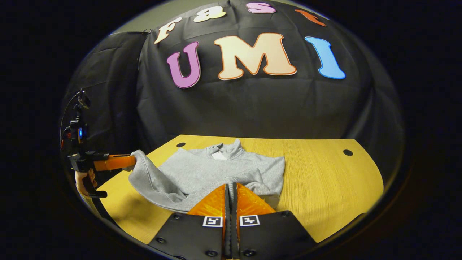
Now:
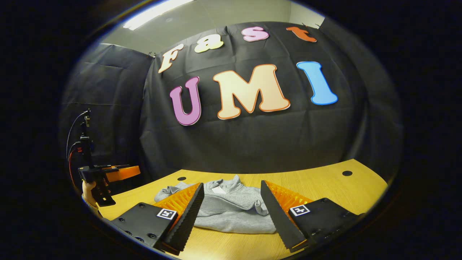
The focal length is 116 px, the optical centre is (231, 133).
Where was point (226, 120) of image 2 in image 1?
[227, 80]
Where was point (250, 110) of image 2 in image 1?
[254, 72]
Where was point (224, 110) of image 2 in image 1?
[225, 71]
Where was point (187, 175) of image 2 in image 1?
[187, 140]
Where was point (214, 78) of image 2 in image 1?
[215, 42]
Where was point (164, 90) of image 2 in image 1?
[161, 58]
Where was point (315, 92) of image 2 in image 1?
[323, 64]
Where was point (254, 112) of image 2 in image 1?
[258, 74]
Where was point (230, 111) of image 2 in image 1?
[232, 72]
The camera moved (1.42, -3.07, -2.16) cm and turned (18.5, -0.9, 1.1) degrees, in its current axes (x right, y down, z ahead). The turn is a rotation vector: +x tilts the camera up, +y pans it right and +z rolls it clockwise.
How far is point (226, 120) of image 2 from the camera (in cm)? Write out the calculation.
Same point in image 1: (227, 80)
Lens distortion: too large to triangulate
Estimated depth ~ 60.6 cm
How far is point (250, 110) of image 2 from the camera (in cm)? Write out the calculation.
Same point in image 1: (254, 72)
Lens distortion: too large to triangulate
Estimated depth ~ 56.0 cm
